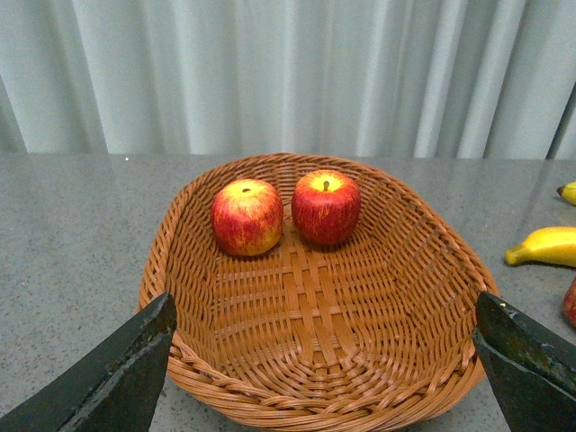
Given that the banana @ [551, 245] won't move, must the brown wicker basket @ [302, 337] go left or right to reach it?

Right.

Is the banana down or up from the brown wicker basket @ [302, 337] as it appears in the image?

Up.

